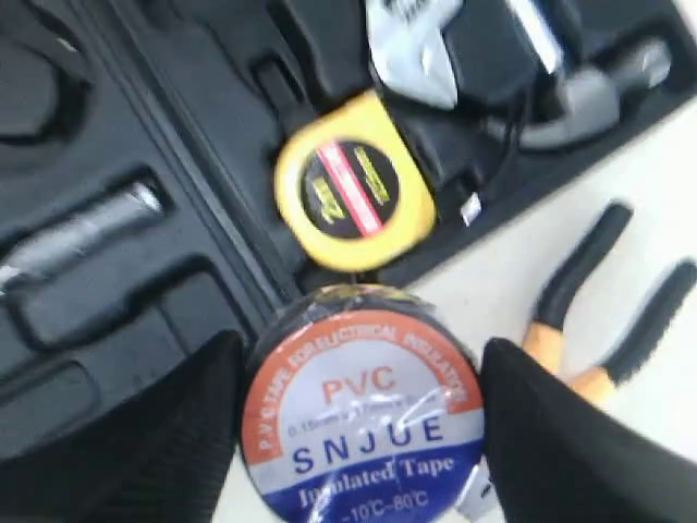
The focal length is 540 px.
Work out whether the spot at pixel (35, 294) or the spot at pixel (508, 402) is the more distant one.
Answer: The spot at pixel (35, 294)
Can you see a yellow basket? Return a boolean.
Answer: False
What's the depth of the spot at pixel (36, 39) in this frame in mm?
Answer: 196 mm
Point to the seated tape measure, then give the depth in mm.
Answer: (353, 195), 209 mm
